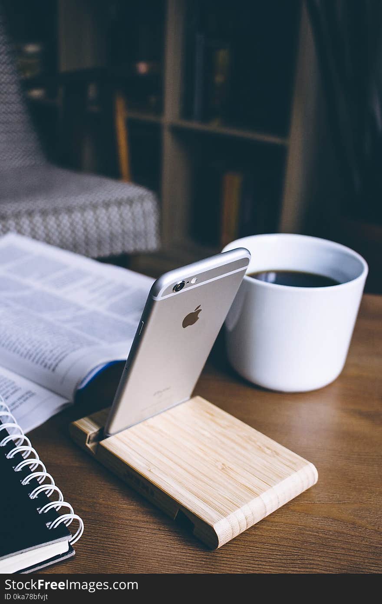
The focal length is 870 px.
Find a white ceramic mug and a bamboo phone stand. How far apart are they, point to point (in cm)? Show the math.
White ceramic mug: at (294, 313), depth ~ 52.2 cm
Bamboo phone stand: at (200, 467), depth ~ 46.5 cm
Gap across the image ~ 10.0 cm
Depth gap = 52.2 - 46.5 = 5.7 cm
Straight-line distance = sqrt(gap across the image**2 + depth gap**2) = sqrt(10.0**2 + 5.7**2) = 11.5 cm
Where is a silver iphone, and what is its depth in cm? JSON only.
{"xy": [176, 336], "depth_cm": 46.8}
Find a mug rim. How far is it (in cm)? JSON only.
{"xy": [305, 237], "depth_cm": 61.3}
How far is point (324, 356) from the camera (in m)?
0.540
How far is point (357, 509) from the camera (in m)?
0.461
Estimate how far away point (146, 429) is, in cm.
48.9
